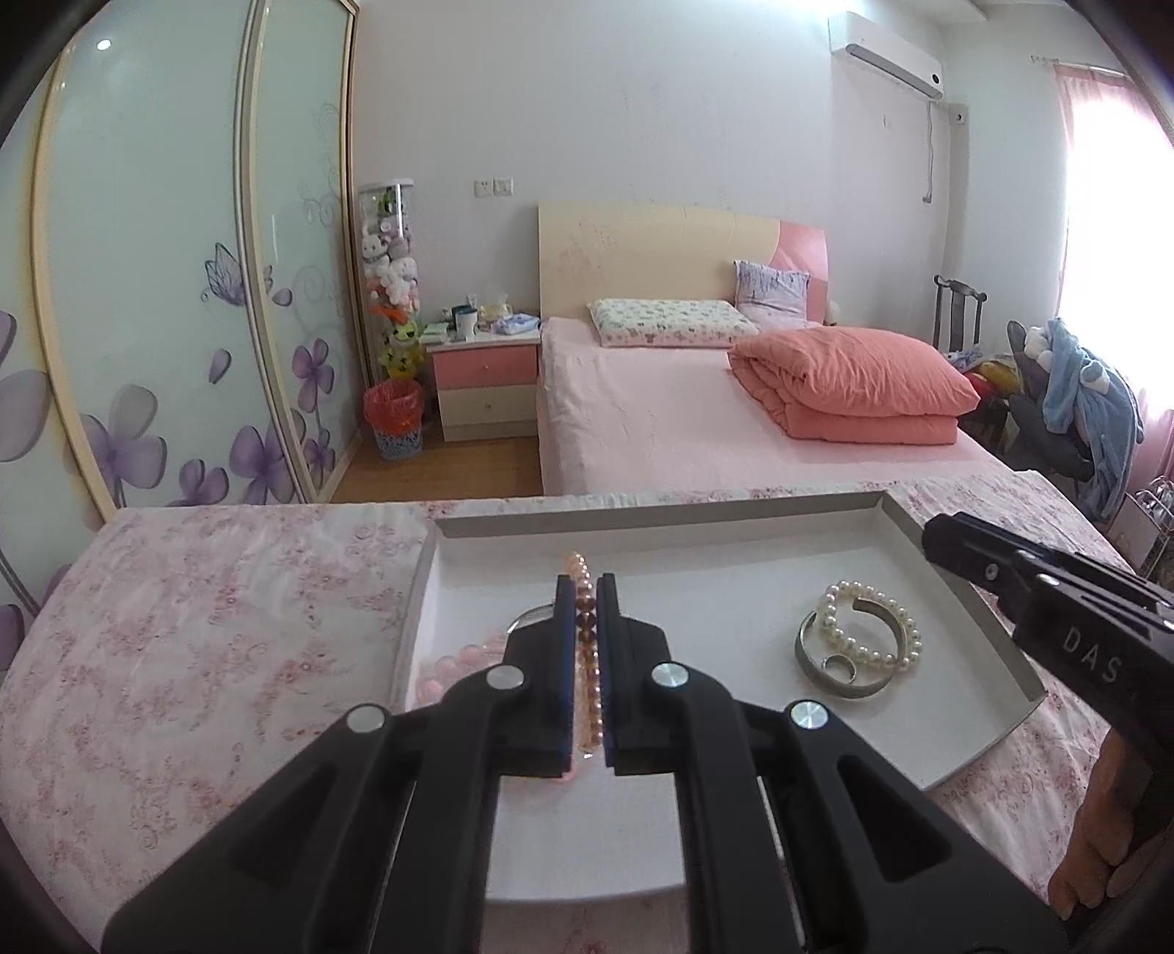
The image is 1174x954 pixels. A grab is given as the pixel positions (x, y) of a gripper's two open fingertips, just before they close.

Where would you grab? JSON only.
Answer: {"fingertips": [[801, 608], [911, 685]]}

